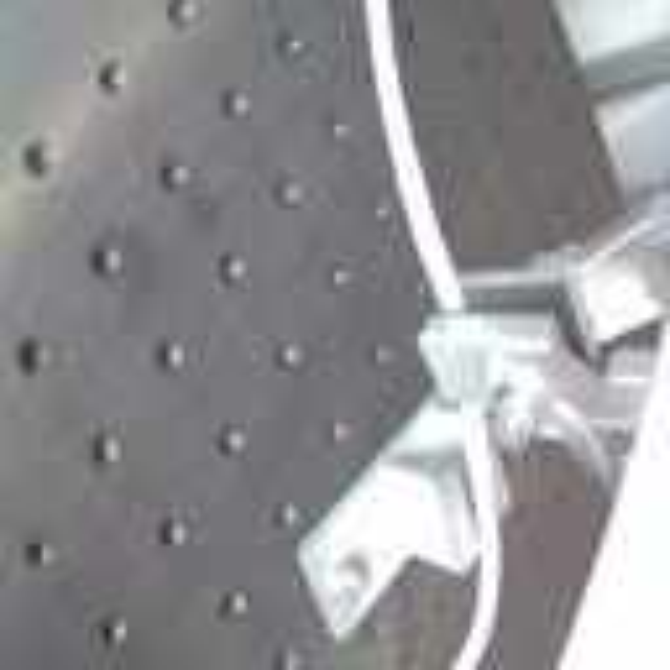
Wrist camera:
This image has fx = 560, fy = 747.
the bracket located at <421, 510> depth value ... 16.9 cm
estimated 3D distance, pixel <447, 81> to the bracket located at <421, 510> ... 12.0 cm
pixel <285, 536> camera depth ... 16.0 cm
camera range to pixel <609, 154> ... 28.5 cm
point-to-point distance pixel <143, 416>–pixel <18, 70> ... 7.2 cm
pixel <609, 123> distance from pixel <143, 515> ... 88.8 cm
